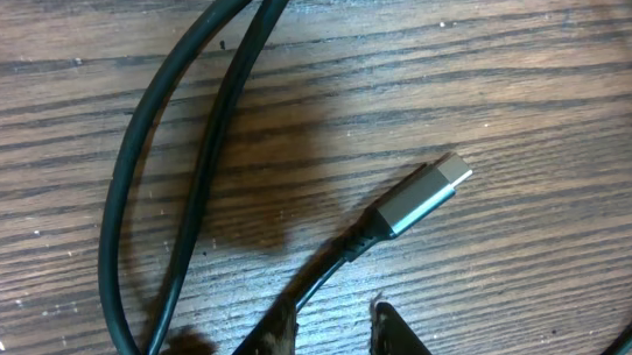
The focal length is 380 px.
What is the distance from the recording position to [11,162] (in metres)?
0.097

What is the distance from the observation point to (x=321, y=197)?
10.9cm

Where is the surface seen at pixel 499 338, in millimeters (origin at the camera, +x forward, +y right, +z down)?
(129, 65, 57)

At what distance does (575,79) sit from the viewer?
10.8 centimetres

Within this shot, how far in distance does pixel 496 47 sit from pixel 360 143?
46 mm

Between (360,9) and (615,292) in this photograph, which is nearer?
(360,9)

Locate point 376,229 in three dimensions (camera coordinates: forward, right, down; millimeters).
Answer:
(106, 17, 15)

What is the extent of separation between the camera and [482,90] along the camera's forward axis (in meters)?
0.106

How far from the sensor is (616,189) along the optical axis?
119 mm

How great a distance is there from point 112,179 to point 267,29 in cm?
5.4

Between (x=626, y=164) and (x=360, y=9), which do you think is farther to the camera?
(x=626, y=164)

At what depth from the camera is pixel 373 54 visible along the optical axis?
0.329 feet

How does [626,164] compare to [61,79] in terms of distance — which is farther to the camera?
[626,164]

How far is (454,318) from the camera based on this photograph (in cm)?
12.5

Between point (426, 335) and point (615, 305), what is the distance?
0.074m

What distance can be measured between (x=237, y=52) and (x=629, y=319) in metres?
0.167

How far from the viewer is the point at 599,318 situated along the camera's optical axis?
0.132 meters

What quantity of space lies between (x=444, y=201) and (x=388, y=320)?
4.1 centimetres

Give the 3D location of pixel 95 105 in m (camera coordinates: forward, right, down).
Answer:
(0.096, -0.054, -0.018)

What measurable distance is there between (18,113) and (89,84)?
0.059ft

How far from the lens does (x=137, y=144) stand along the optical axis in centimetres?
9.7
